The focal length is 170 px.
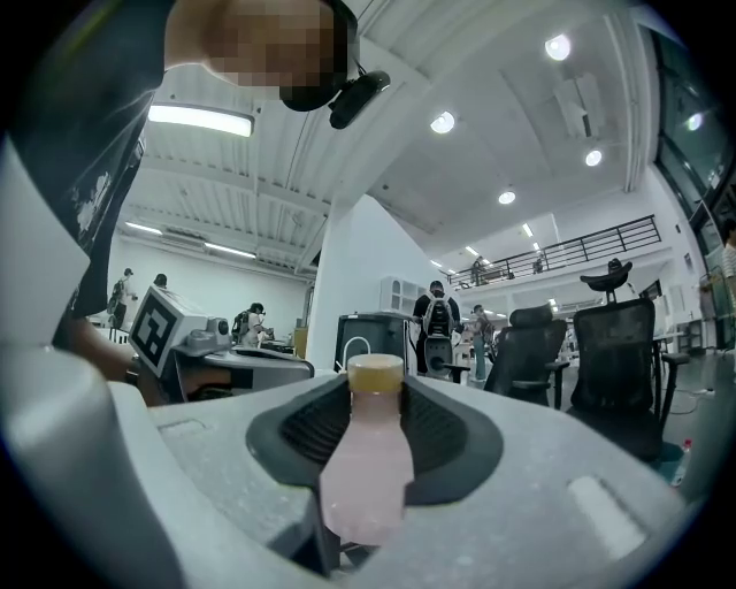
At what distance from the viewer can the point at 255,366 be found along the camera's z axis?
5.74 inches

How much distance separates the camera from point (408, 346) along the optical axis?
1560mm

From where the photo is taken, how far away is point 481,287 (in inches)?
209.96

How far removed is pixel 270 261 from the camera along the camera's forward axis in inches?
176.92

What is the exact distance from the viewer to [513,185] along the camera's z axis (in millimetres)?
3950

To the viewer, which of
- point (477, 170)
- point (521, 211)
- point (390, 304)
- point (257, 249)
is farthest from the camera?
point (521, 211)

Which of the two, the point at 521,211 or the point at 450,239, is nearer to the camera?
the point at 521,211

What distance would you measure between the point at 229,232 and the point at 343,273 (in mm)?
3123

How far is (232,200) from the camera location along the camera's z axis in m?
2.228

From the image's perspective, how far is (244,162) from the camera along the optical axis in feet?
5.144

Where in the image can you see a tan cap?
(376, 369)

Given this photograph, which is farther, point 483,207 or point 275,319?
point 483,207

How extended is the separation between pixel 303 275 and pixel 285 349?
272.5cm

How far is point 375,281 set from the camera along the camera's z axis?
10.241ft

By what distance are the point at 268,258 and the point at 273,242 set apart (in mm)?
1081

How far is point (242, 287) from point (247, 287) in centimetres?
15.8

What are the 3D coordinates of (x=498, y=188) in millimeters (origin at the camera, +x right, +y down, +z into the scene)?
(3977, -3209, 4229)

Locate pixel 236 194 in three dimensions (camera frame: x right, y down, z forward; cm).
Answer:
(-207.9, -149.8, 211.4)

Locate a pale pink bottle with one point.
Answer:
(369,461)
